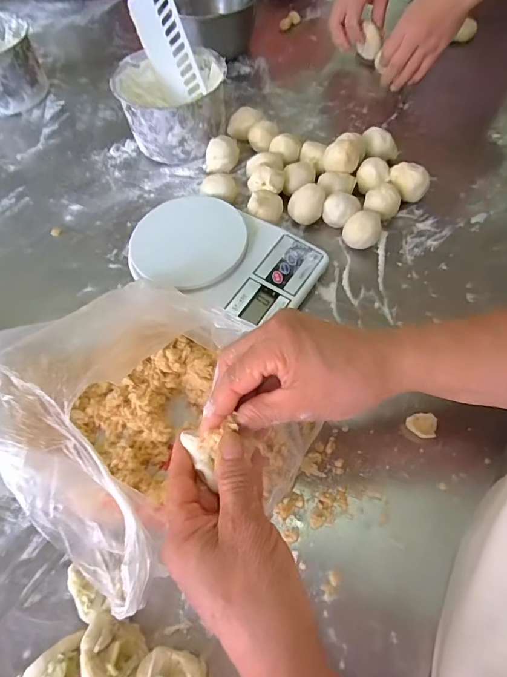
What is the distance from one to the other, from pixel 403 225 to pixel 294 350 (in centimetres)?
32.8

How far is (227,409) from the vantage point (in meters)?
0.28

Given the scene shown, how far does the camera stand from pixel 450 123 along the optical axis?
61.8 cm

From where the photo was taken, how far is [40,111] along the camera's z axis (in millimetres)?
679

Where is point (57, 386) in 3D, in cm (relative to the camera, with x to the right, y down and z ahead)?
(-13.7, 3.3, 28.3)

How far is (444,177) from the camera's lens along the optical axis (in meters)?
0.54

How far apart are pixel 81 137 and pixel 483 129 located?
24.35 inches

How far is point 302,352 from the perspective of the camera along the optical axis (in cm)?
25.9

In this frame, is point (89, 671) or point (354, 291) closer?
point (89, 671)

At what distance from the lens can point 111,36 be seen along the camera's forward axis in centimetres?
79.5

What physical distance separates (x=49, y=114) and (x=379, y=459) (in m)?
0.72

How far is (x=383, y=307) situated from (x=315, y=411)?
0.745 feet

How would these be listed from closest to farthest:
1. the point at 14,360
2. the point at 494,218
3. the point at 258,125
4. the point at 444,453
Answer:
the point at 14,360 < the point at 444,453 < the point at 494,218 < the point at 258,125

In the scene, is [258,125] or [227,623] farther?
[258,125]

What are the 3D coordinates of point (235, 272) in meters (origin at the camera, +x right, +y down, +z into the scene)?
(-0.021, -0.073, 0.452)

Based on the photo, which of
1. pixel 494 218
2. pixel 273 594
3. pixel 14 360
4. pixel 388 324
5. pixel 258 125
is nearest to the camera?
pixel 273 594

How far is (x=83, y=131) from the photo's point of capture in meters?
0.64

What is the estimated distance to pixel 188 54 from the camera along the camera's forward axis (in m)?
0.50

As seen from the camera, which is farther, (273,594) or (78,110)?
(78,110)

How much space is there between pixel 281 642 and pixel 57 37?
1.08 m

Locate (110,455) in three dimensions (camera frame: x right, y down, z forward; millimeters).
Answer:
(-131, 107, 370)

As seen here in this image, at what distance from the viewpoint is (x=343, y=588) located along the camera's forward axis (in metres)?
0.32

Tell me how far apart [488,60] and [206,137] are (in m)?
0.51
